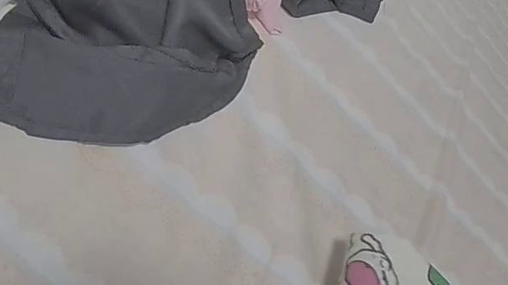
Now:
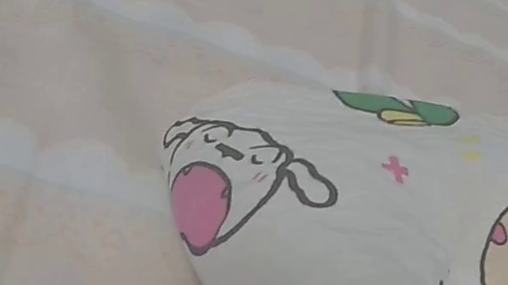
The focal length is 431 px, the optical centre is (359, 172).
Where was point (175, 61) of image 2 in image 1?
[335, 219]
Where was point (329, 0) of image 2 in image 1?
[411, 190]
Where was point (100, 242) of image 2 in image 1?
out of view
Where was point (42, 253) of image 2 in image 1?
out of view
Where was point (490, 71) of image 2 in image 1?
[480, 258]
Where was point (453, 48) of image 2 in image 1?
[465, 237]
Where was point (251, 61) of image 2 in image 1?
[367, 228]
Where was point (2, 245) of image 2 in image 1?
out of view
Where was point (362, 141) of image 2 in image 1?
out of view
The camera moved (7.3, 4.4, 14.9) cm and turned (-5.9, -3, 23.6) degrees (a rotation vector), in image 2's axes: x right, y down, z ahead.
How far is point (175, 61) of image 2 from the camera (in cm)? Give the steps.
Match in image 1: (335, 219)
Lens distortion: too large to triangulate
Depth: about 14.6 cm
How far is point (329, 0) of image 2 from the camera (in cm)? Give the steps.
Match in image 1: (411, 190)
Lens distortion: too large to triangulate
Depth: about 21.1 cm
